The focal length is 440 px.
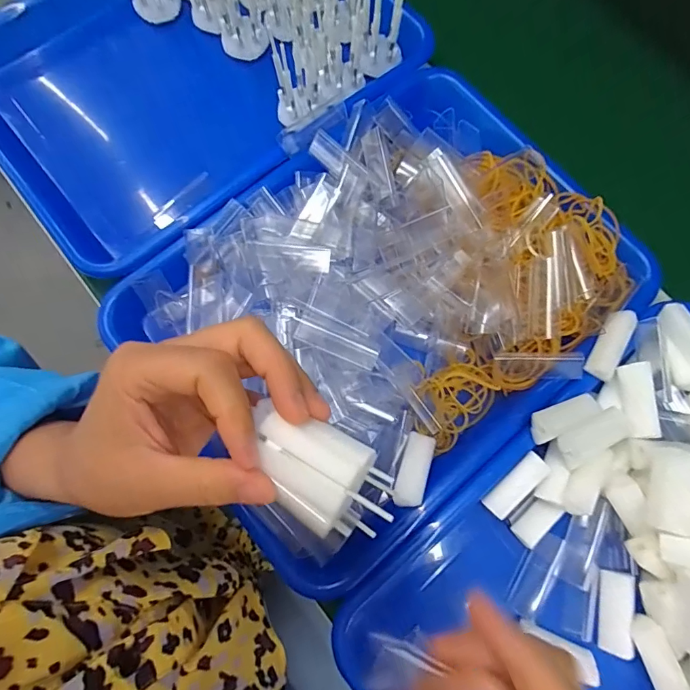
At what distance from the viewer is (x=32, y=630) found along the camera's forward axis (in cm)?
18.1

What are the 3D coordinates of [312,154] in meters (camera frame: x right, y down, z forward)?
(-0.024, -0.137, 0.315)

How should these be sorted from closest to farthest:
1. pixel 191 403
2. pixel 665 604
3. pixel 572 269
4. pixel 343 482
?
pixel 343 482, pixel 191 403, pixel 665 604, pixel 572 269

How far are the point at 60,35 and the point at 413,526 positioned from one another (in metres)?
0.49

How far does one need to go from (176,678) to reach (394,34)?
447mm

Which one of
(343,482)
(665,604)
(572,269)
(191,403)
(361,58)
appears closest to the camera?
(343,482)

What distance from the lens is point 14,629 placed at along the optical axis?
0.18 meters

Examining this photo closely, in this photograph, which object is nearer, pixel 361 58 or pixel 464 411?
pixel 464 411

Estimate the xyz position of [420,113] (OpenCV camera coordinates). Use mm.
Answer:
(60, -185, 350)

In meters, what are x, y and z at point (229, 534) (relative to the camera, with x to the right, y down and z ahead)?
(-0.099, 0.163, 0.377)

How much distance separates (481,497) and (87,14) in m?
0.50

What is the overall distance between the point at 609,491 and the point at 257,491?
0.21 metres

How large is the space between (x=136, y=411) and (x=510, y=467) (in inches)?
8.59

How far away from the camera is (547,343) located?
0.991 ft

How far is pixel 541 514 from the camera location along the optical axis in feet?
0.92

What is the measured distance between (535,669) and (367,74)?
40.3 centimetres

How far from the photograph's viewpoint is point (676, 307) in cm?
29.0

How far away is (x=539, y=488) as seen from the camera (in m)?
0.28

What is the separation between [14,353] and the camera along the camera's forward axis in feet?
0.95

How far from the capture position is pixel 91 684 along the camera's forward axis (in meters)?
0.18

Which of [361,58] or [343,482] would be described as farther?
[361,58]

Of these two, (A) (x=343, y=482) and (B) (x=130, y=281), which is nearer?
(A) (x=343, y=482)

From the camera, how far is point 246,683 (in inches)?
8.81
